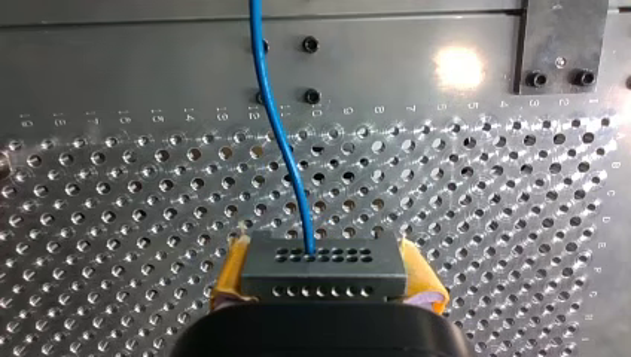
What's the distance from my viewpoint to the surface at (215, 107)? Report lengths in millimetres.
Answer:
Roughly 281mm
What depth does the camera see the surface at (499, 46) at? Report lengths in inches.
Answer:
Roughly 11.0in
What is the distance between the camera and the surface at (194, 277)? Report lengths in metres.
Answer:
Roughly 0.319m
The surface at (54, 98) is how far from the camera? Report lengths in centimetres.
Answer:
Roughly 27.4cm
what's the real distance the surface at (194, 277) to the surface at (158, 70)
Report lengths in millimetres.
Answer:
Roughly 143mm
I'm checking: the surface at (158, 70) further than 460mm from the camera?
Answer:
Nope
